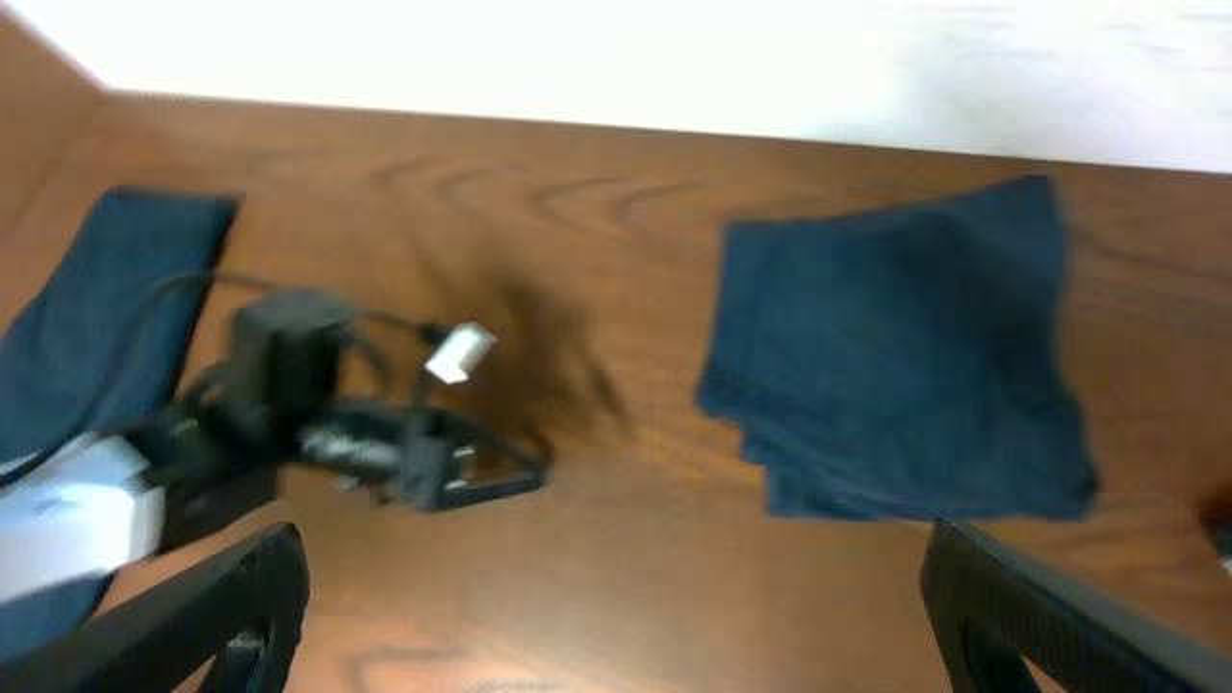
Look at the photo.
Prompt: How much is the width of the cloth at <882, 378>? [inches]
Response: approx. 10.1 in

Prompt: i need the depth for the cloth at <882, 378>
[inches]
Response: approx. 18.8 in

